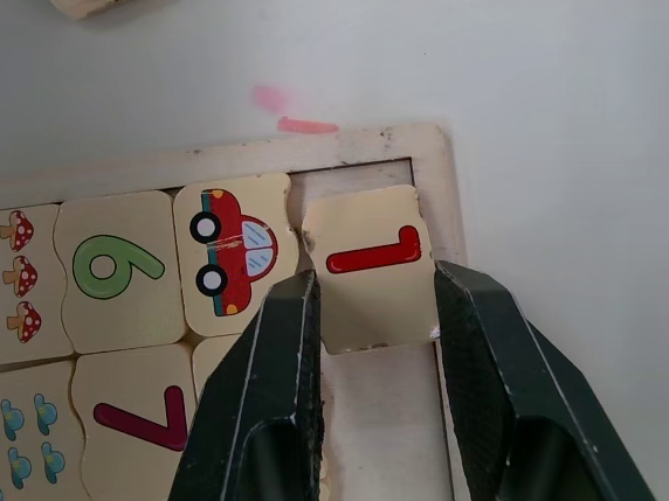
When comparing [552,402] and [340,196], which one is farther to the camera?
[340,196]

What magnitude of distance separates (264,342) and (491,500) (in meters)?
0.041

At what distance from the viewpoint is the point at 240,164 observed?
109mm

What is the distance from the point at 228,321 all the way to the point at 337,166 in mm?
45

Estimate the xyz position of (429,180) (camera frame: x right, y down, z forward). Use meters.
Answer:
(0.023, -0.017, 0.110)

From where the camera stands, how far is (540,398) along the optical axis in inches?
2.39

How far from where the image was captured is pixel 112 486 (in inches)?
4.14

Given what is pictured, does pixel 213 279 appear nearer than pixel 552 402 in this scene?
No

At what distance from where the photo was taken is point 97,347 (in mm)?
106

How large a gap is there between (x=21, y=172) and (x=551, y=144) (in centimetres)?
13.1

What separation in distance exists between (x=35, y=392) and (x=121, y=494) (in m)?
0.031

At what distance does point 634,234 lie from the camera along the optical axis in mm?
112

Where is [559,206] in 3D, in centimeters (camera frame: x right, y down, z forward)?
(5.5, -1.1, 11.2)

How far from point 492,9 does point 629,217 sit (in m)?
0.061

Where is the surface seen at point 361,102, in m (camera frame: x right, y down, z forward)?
(0.007, -0.036, 0.113)

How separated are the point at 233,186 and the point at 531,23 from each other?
3.29 inches

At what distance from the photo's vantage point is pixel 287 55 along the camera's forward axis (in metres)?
0.113

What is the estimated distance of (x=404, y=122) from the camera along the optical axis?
0.369 feet

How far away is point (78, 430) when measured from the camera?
0.106 meters

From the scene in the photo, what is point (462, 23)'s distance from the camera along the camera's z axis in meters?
0.113

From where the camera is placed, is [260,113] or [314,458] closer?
[314,458]
